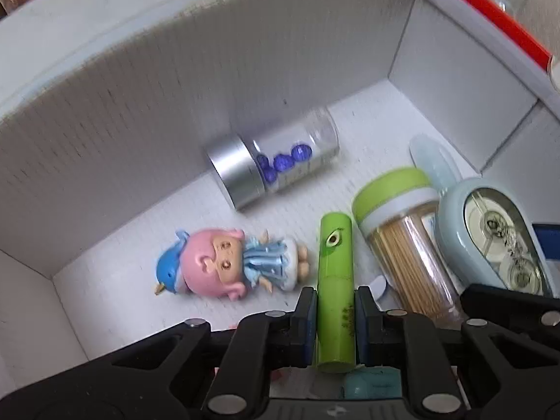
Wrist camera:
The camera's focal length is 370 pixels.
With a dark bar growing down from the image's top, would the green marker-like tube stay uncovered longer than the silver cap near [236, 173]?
Yes
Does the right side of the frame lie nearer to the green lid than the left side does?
Yes
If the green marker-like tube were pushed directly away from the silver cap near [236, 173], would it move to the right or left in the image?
Right
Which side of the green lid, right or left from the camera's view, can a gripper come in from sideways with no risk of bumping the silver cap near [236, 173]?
Right
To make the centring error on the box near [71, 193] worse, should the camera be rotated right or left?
Right
